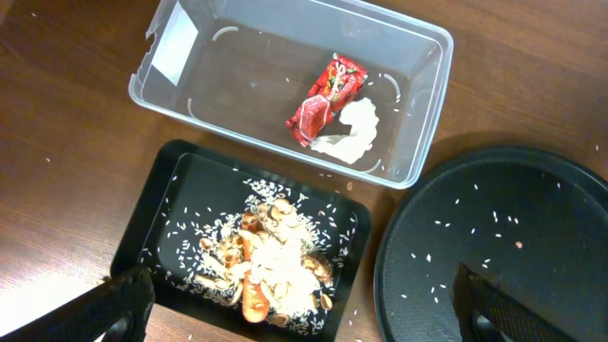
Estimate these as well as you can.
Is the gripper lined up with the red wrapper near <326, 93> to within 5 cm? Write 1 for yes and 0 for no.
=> 1
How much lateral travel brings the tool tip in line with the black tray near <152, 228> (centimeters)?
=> 19.4 left
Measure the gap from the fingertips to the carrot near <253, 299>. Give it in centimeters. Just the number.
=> 30.0
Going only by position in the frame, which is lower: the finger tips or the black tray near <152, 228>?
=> the finger tips
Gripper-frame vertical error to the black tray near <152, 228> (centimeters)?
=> 16.6 down
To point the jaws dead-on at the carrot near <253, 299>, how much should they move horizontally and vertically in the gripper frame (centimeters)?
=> 6.1 left / 22.4 down
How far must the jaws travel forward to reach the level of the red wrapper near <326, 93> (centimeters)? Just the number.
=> 34.3
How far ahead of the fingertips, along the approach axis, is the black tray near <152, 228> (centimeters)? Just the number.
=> 24.9
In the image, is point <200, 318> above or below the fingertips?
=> below
